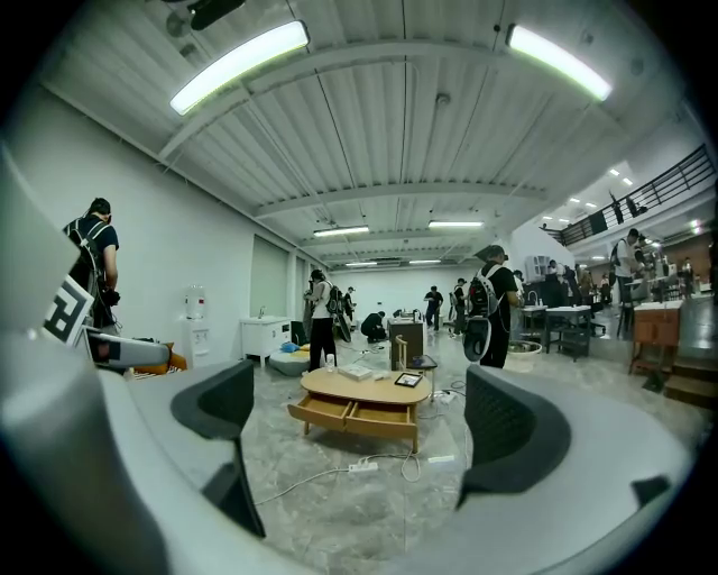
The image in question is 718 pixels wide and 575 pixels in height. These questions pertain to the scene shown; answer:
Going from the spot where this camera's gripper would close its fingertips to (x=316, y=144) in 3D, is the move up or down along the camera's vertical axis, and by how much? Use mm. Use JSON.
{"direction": "up", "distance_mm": 1693}

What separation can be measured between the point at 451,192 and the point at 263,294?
409.9 cm

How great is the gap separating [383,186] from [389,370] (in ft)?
9.421

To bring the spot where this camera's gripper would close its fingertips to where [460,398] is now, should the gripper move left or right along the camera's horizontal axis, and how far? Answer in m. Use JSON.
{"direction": "right", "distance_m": 1.115}

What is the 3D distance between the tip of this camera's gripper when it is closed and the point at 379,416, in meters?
1.138

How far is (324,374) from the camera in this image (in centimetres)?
136.1

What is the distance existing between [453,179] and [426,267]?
3230 millimetres

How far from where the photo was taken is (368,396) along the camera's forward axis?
3.247 ft

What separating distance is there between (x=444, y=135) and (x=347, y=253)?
3975 mm

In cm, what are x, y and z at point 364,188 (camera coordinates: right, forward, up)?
(10.6, 246.2, 149.9)

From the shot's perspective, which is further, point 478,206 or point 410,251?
point 410,251

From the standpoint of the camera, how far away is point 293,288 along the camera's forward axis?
14.969 feet

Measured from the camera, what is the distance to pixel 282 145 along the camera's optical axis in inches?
62.16

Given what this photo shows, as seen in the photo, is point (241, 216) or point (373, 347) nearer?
point (241, 216)

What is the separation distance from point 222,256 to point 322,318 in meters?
1.943

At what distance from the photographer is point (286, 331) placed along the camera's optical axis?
3295 millimetres

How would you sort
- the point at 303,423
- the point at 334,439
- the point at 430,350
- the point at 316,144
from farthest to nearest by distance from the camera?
the point at 430,350
the point at 316,144
the point at 303,423
the point at 334,439

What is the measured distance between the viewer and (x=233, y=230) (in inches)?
100.77

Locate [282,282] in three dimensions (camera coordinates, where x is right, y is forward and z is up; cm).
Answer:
(-198.0, 426.6, 3.1)

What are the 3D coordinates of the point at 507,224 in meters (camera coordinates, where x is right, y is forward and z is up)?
(3.722, 3.268, 1.476)

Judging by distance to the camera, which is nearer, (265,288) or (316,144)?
(316,144)

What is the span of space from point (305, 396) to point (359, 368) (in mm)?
525

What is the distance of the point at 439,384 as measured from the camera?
185.0cm

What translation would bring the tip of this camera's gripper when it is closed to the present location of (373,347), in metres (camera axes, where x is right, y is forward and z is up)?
(0.383, 3.805, -1.477)

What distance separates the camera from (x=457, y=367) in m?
2.299

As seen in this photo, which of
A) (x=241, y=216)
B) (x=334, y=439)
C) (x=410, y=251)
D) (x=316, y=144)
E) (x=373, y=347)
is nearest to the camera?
(x=334, y=439)

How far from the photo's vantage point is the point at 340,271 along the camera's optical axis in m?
5.384
